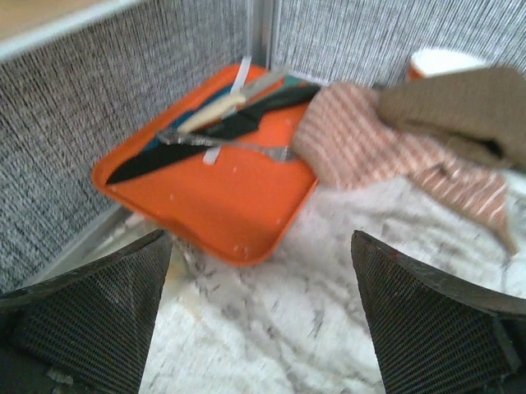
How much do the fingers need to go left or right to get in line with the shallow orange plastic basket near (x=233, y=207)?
Left by 2.4 cm.

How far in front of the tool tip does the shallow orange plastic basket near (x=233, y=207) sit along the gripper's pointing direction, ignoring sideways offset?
12.4 cm.

